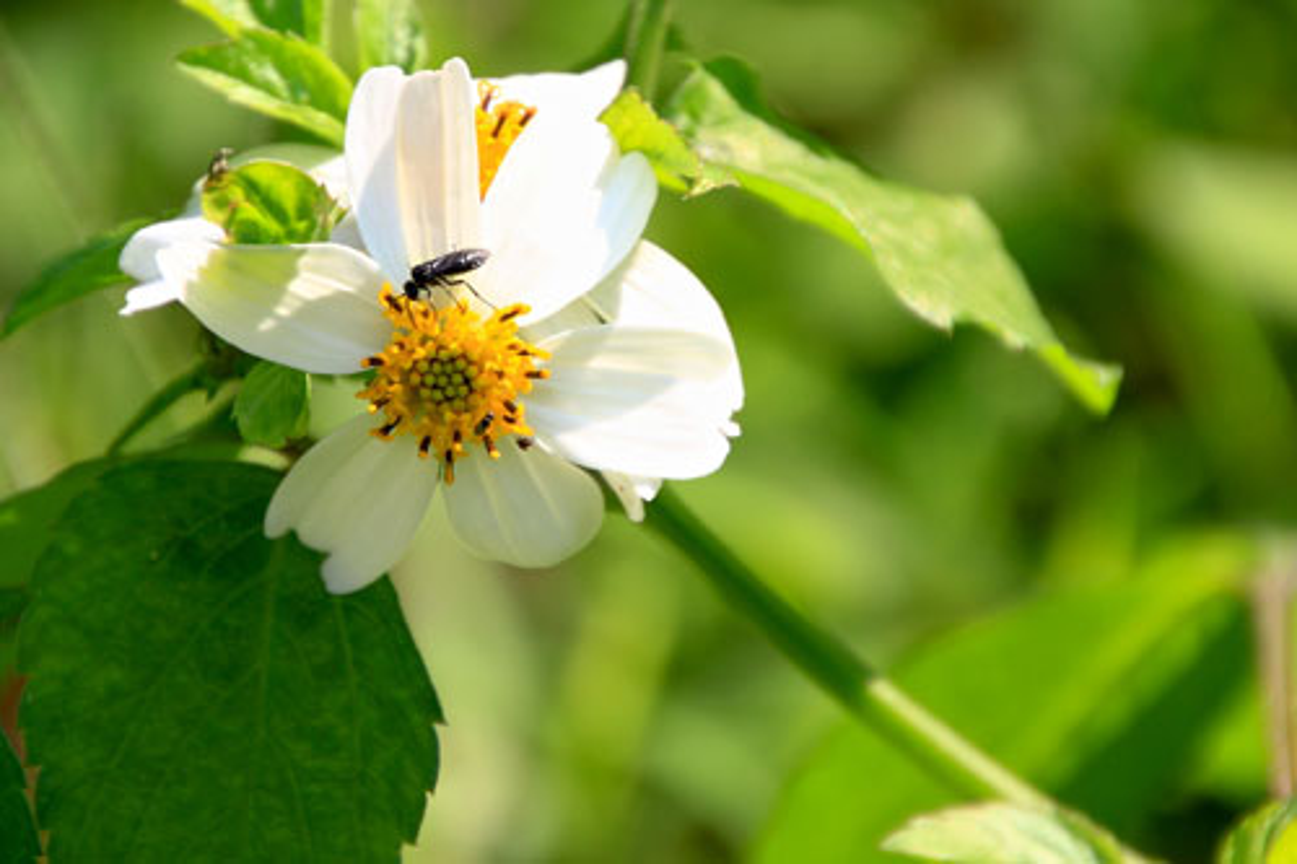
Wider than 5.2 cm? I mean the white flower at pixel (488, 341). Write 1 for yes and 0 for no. 0
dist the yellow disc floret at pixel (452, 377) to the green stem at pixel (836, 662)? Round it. 3 cm
